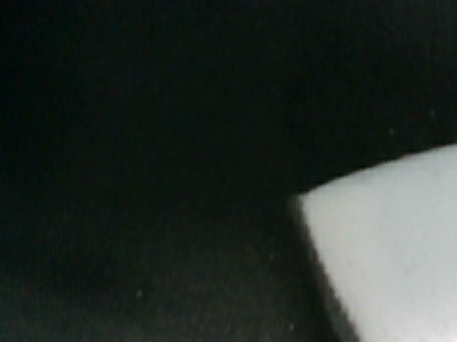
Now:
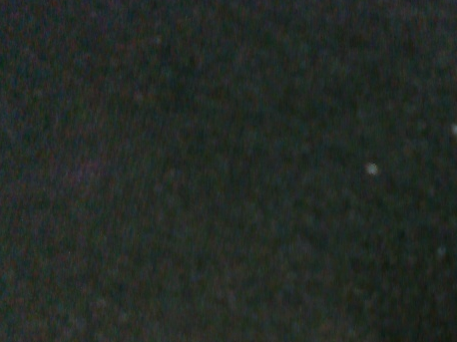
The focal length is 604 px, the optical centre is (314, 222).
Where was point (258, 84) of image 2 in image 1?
[336, 89]
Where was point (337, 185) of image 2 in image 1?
[374, 140]
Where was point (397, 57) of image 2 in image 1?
[404, 77]
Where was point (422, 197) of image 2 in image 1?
[415, 146]
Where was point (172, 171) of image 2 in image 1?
[293, 131]
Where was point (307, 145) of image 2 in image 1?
[360, 119]
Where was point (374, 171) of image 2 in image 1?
[392, 132]
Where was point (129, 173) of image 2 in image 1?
[272, 133]
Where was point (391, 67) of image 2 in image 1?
[401, 82]
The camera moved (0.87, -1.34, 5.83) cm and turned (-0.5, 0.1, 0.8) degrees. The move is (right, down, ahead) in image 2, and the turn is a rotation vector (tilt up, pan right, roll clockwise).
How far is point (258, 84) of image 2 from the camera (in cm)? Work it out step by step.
In image 1: (336, 89)
Lens distortion: small
Without the rotation = (336, 89) rotated by (0.5, -0.1, -0.8) degrees = (333, 83)
Shift in x = 333 - 258 = 75 px
Pixels from centre = 333 - 314 = 19 px
Depth = (focal length * move right - pixels from centre * move ahead) / shift = (604 * 0.87 - 19 * 5.83) / 75 = (525.48 - 110.77) / 75 = 414.71 / 75 = 5.5 cm
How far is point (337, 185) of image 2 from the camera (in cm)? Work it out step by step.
In image 1: (374, 140)
Lens distortion: small
Without the rotation = (374, 140) rotated by (0.5, -0.1, -0.8) degrees = (372, 134)
Shift in y = 134 - 185 = -51 px
Pixels from centre = 134 - 222 = -88 px
Depth = (focal length * move down - pixels from centre * move ahead) / shift = (604 * (-1.34) - (-88) * 5.83) / (-51) = (-809.36 - (-513.04)) / (-51) = -296.32 / (-51) = 5.8 cm
